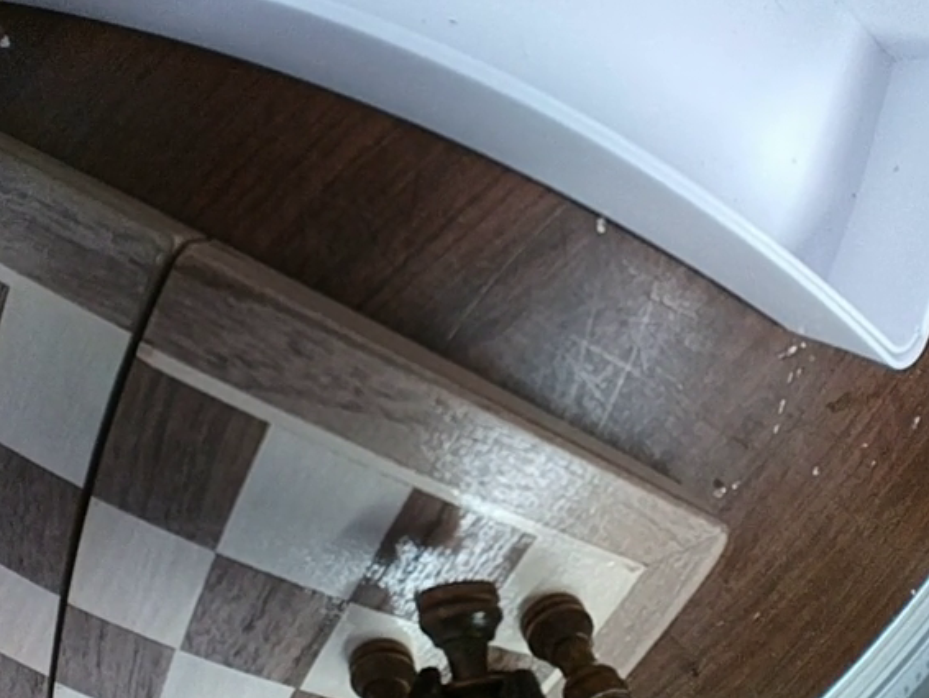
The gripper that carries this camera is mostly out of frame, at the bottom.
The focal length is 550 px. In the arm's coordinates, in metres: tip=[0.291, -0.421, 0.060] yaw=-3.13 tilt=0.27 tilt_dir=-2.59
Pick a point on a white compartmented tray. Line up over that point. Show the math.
White compartmented tray: pixel (787, 140)
Spot straight below the gripper: (477, 693)
Error right in the picture: about 0.096 m
Error up in the picture: about 0.113 m
Picture right, in the arm's axes = (cos(yaw), sin(yaw)) = (cos(-3.13), sin(-3.13)) = (-1.000, -0.012)
Picture up, in the arm's axes = (-sin(yaw), cos(yaw)) = (0.012, -1.000)
Move = error right * picture right + error up * picture up = 0.096 * (-1.000, -0.012) + 0.113 * (0.012, -1.000) = (-0.095, -0.114) m
Goal = tip + move = (0.291, -0.421) + (-0.095, -0.114) = (0.196, -0.535) m
Distance to move = sqrt((-0.095)^2 + (-0.114)^2) = 0.148 m
Lined up before the move (within 0.02 m)? 0.148 >= 0.02, so no
